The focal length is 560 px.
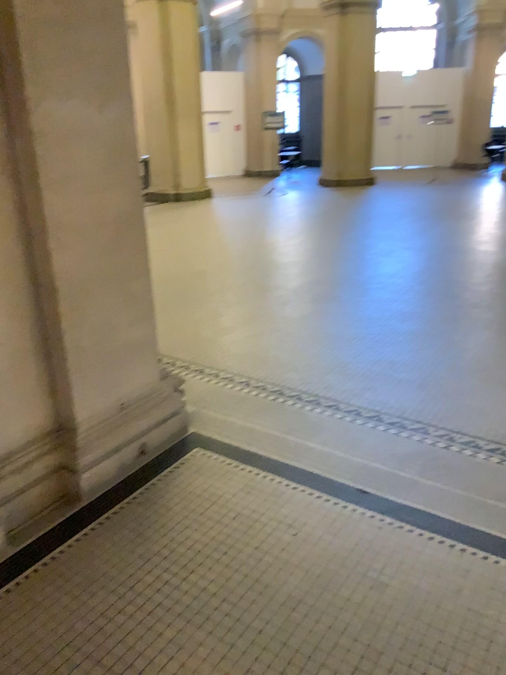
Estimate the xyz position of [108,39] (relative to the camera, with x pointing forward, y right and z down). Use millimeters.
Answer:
(2281, -586, -1183)

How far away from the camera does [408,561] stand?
2.08 metres

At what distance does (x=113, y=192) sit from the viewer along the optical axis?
2473mm

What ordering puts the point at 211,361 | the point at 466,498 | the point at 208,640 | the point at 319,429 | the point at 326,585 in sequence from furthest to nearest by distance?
the point at 211,361 > the point at 319,429 > the point at 466,498 > the point at 326,585 > the point at 208,640

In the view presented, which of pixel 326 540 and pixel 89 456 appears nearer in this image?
pixel 326 540

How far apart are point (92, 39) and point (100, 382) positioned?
144 centimetres

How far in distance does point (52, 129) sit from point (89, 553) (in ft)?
5.40

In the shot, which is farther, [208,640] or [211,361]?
[211,361]

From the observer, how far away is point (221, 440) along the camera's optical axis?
2.97 meters

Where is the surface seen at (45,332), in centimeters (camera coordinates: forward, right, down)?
(236, -87, 1)

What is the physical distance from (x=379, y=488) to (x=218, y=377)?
1.48 m

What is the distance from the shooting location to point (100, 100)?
2.32m

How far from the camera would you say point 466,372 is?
144 inches

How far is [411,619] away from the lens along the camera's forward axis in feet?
6.04

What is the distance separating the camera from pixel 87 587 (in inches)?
78.7

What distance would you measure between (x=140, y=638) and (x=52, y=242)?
148 centimetres

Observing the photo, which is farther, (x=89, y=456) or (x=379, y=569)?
(x=89, y=456)

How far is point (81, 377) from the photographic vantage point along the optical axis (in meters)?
2.50

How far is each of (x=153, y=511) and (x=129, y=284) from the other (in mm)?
1039

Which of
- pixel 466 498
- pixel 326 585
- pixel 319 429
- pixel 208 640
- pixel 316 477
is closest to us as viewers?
pixel 208 640

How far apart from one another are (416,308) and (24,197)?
354cm

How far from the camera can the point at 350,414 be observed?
320 centimetres

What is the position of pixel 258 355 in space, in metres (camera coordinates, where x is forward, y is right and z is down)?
(4.00, 0.05, 0.18)
